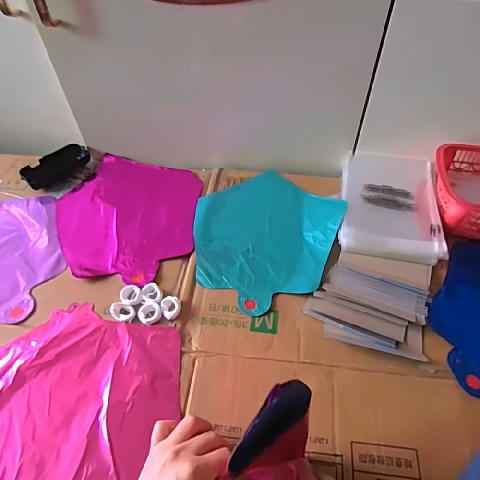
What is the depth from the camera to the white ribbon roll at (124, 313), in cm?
47.6
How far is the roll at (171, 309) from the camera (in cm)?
48.0
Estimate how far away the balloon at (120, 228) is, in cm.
59.8
